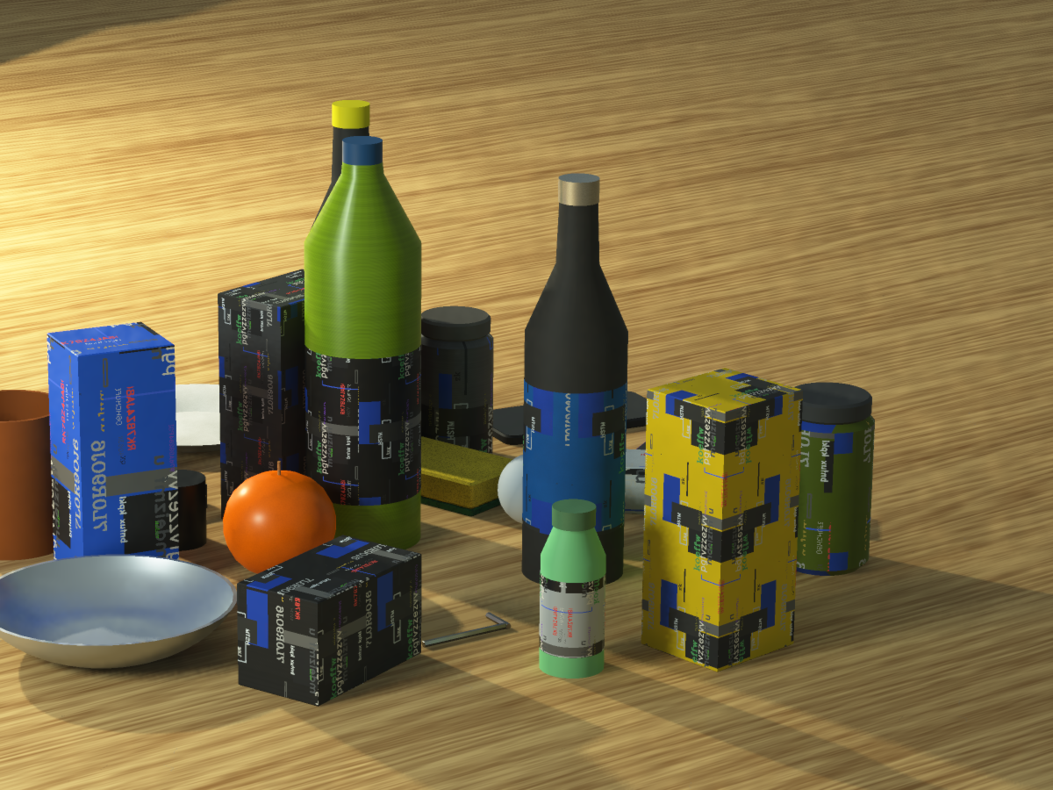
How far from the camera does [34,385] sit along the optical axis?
290.2 centimetres

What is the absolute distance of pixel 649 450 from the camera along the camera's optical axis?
2275mm

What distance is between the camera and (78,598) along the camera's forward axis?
92.84 inches

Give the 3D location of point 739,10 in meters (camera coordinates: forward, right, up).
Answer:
(4.716, 0.305, 0.551)

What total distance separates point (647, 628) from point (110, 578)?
39.1 cm

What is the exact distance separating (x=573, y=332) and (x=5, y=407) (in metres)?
0.459

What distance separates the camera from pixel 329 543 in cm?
229.3

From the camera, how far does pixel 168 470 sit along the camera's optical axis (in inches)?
94.10

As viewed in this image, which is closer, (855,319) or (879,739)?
(879,739)

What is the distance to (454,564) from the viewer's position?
247.2 cm

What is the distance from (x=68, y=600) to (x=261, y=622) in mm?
207

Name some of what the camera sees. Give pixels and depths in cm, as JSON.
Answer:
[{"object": "bowl", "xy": [111, 608], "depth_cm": 235.6}]

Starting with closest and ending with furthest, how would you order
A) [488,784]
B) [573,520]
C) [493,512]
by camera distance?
1. [488,784]
2. [573,520]
3. [493,512]

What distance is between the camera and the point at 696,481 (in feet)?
7.375

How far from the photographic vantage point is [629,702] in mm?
2216

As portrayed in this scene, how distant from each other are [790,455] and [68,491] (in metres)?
0.529

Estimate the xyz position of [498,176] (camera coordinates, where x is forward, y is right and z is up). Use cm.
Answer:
(369.6, -3.1, 24.5)

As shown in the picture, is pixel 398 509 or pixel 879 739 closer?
pixel 879 739
